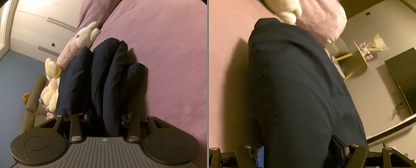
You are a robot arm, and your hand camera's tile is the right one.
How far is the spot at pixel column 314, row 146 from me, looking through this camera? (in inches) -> 4.4 in.
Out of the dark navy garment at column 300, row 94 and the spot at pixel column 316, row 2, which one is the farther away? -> The spot at pixel column 316, row 2.
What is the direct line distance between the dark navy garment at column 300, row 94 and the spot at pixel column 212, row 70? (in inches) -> 5.7 in.
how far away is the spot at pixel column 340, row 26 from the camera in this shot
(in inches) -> 32.8 in.
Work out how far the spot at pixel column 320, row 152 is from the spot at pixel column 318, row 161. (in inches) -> 0.3 in.
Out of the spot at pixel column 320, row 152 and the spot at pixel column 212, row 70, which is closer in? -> The spot at pixel column 320, row 152.
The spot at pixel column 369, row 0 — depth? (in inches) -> 115.8 in.
